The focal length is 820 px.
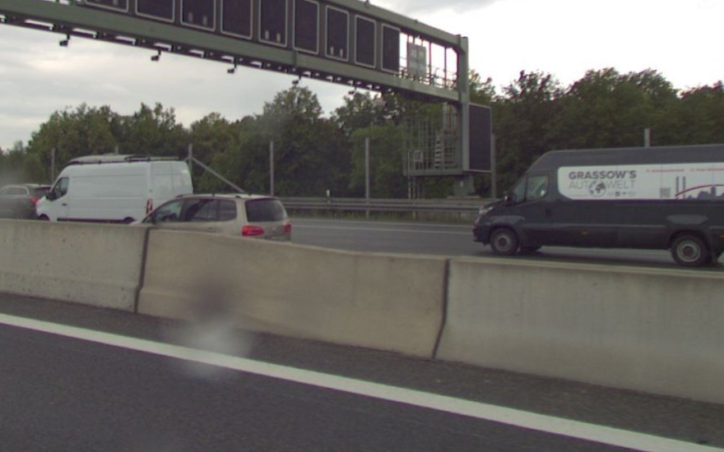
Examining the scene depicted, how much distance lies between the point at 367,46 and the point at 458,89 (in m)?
8.68

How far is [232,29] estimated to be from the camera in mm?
24347

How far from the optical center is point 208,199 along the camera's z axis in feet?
56.1

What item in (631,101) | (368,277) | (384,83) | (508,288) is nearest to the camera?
(508,288)

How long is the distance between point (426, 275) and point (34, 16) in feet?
48.9

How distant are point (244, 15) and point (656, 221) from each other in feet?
42.5

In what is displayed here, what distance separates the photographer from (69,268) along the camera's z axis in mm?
9253

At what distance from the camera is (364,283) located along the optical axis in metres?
7.33

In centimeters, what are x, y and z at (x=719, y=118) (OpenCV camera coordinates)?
(2704, -822, 6848)

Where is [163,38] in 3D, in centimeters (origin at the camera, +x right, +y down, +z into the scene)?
(-549, -505, 2198)

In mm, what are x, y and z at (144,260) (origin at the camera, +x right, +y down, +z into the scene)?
(-2340, 379, 8629)

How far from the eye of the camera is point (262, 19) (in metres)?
26.0

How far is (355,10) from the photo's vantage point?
30.6 meters

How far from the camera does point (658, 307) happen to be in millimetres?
6117

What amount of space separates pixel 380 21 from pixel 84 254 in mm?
24676

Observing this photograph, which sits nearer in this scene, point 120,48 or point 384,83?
point 120,48

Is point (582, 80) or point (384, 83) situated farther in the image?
point (582, 80)

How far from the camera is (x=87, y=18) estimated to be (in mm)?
19626

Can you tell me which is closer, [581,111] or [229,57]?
[229,57]

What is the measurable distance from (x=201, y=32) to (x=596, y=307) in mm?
19514

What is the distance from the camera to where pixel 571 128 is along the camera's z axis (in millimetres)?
68433

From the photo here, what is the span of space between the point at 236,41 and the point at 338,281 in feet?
63.1

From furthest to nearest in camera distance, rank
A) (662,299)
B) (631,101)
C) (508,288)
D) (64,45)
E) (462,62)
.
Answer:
(631,101) → (462,62) → (64,45) → (508,288) → (662,299)
